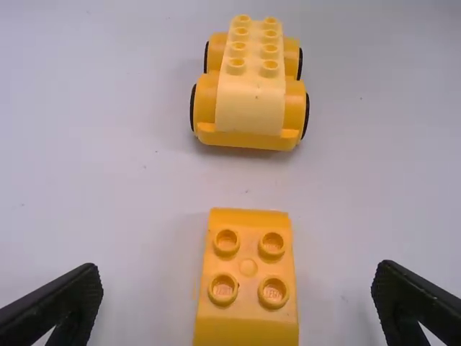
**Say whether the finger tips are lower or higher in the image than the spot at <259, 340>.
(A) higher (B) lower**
A

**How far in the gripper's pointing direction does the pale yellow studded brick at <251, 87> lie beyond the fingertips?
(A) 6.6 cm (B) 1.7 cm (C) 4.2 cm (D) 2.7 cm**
A

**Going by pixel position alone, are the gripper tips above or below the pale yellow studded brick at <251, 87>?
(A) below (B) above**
A

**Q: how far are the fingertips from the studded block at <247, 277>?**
0.4 cm

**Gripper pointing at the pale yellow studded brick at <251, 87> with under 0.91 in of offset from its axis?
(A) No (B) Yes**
A

